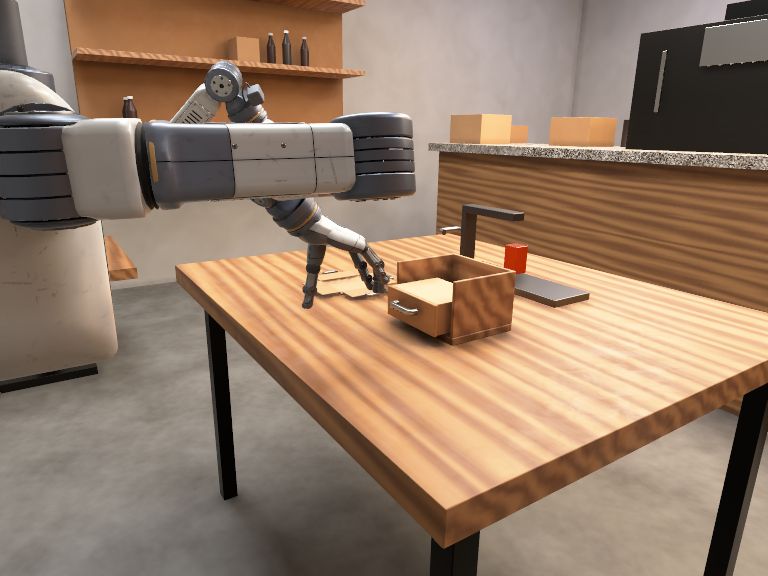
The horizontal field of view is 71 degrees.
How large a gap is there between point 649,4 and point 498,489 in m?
5.909

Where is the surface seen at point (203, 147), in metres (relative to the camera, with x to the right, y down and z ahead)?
(-0.146, -0.113, 0.431)

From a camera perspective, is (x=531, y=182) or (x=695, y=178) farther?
(x=531, y=182)

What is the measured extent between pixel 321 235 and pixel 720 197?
6.672ft

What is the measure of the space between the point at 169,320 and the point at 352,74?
2.078 meters

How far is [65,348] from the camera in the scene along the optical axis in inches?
20.88

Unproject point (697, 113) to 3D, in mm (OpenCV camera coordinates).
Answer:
(1360, -757, 2315)

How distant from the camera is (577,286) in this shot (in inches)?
52.96

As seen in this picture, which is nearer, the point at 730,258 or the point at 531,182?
the point at 730,258

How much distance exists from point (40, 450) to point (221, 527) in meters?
0.851

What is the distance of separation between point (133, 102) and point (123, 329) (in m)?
1.430

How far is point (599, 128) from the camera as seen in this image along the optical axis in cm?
303.3

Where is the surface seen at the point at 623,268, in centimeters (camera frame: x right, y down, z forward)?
(115.1, -9.4, 256.3)

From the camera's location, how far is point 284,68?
348.3cm

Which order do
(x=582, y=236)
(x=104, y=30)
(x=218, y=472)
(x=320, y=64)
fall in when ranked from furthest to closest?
1. (x=320, y=64)
2. (x=104, y=30)
3. (x=582, y=236)
4. (x=218, y=472)

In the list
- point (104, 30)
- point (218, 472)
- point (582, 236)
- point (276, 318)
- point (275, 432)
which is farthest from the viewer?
point (104, 30)

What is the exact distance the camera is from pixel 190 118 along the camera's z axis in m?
0.935

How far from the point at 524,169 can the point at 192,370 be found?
80.95 inches

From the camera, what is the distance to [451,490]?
1.879ft

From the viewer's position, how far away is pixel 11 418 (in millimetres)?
2132

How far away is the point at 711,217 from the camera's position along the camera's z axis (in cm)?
219.5

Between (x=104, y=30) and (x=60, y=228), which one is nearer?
(x=60, y=228)

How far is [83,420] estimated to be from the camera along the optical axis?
2124 millimetres
